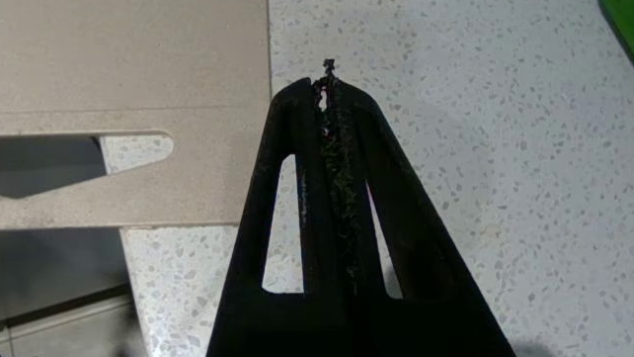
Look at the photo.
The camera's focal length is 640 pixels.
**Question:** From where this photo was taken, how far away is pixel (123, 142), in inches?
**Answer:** About 12.4 inches.

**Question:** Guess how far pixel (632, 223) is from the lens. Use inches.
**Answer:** Roughly 12.3 inches.

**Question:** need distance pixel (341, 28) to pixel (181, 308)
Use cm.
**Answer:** Around 16.8 centimeters, point to point.

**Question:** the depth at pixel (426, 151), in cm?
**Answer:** The camera is 32.1 centimeters from pixel (426, 151).

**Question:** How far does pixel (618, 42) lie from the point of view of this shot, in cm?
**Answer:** Estimated at 34.8 centimeters.

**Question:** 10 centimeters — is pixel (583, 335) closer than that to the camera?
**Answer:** no

